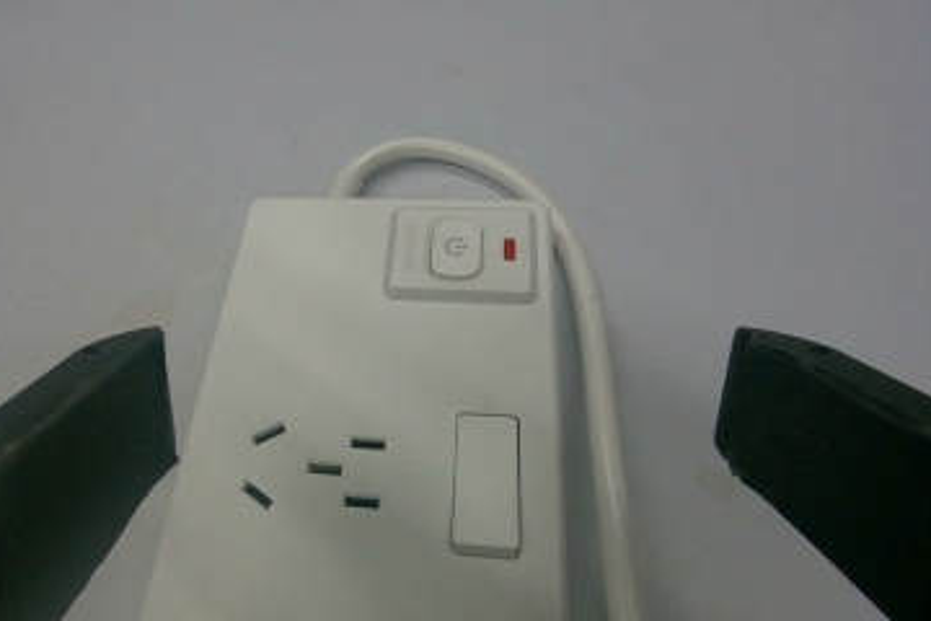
(1) How wide is the white rectangular cover near (487, 482), so I know how far to open the claw in cm?
Solution: ~1.3 centimeters
(2) How wide is the power button near (456, 247), so I know how far to open the claw in cm?
Solution: ~1.3 centimeters
(3) Between the power button near (456, 247) and the small red light near (510, 249), what's the distance in cm?
Solution: ~1.4 centimeters
(4) Who's farther from the camera here, the white rectangular cover near (487, 482) or the power button near (456, 247)?
Solution: The power button
(5) how long the white rectangular cover near (487, 482) in real life
[cm]
Solution: ~2.8 centimeters
(6) Say the depth of the small red light near (510, 249). [cm]
Solution: ~14.3 centimeters
